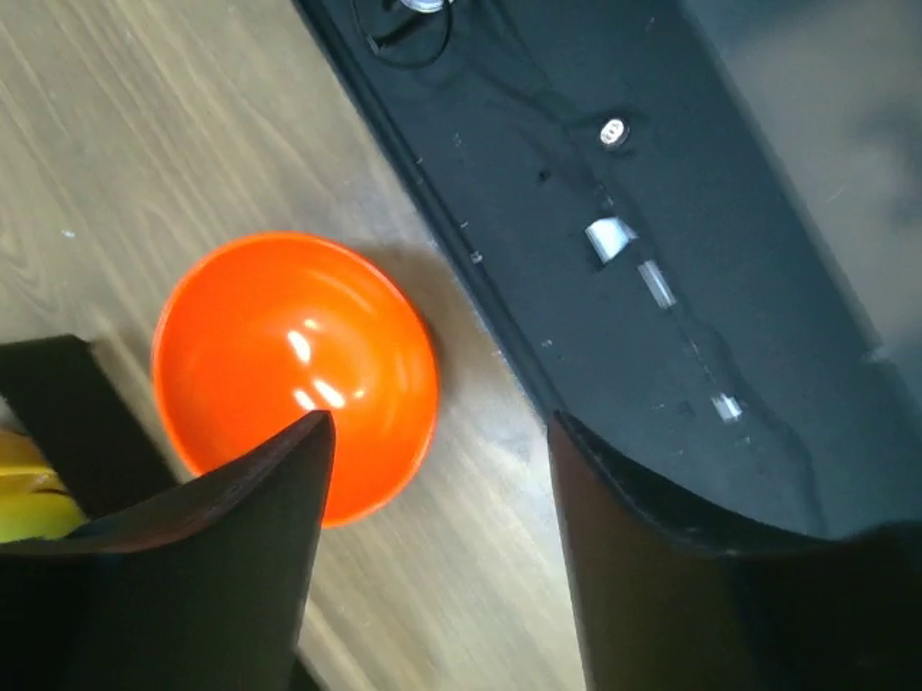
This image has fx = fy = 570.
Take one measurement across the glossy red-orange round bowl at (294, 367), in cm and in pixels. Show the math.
Real span ≈ 11.0 cm
Opposite edges: (159, 316), (435, 427)
Apparent span = sqrt((435 - 159)^2 + (427 - 316)^2) = 297 px
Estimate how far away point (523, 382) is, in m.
0.252
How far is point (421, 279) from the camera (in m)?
0.252
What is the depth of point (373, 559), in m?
0.279
